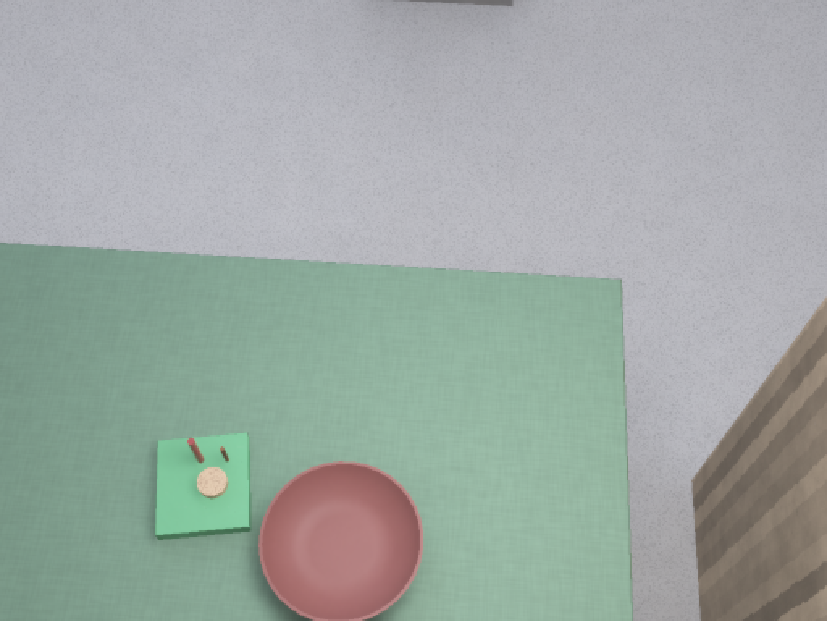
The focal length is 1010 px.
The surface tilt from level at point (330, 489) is 36°.
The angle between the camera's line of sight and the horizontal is 62°.
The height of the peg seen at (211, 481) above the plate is 0.009 meters.
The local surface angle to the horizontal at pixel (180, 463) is 0°.
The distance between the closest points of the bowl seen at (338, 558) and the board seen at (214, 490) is 0.020 meters.
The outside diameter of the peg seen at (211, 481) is 0.029 meters.
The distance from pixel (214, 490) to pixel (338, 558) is 0.136 meters.
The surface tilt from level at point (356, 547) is 0°.
